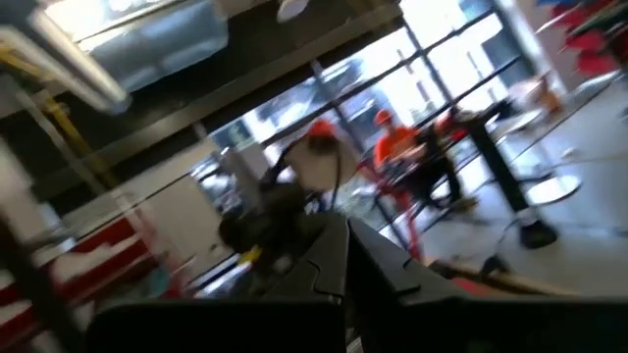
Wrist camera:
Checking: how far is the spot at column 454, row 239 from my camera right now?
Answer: Around 274.1cm.
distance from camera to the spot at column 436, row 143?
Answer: It's about 274.4cm away.
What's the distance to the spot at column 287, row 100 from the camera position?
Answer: Looks like 356.2cm.
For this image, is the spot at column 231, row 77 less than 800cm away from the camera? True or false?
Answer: True
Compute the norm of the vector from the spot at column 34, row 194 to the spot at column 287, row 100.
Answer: About 266.5cm.
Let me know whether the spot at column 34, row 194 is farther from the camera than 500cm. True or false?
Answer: False
